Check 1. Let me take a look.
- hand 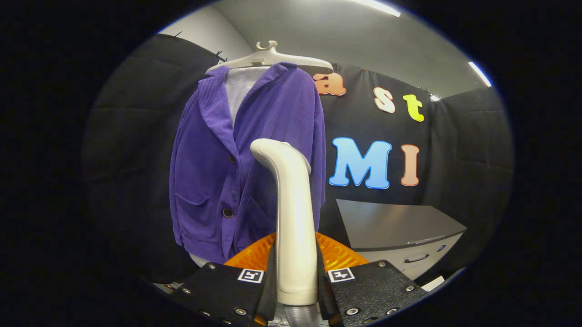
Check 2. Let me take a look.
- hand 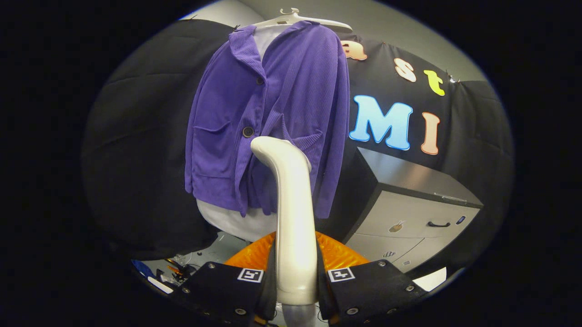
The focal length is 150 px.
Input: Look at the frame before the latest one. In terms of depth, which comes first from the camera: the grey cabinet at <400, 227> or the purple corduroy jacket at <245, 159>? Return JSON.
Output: {"value": "purple corduroy jacket"}
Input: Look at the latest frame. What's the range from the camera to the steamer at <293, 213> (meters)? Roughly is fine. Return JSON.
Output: {"value_m": 0.12}
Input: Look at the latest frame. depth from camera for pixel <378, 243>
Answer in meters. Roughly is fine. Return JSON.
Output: {"value_m": 0.33}
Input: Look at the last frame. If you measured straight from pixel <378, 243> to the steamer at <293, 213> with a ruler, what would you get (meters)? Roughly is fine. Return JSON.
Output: {"value_m": 0.38}
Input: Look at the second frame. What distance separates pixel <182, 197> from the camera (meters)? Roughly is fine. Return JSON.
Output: {"value_m": 0.74}
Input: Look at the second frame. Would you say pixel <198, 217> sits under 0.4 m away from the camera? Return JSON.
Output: {"value": false}
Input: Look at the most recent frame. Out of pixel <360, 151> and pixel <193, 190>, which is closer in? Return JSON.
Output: {"value": "pixel <193, 190>"}
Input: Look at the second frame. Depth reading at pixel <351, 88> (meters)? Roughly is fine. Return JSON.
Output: {"value_m": 0.67}
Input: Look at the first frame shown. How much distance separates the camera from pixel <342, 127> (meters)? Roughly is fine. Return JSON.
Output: {"value_m": 0.79}
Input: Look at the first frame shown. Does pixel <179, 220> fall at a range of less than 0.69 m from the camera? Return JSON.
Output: {"value": true}
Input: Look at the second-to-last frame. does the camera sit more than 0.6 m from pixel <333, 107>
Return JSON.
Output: {"value": true}
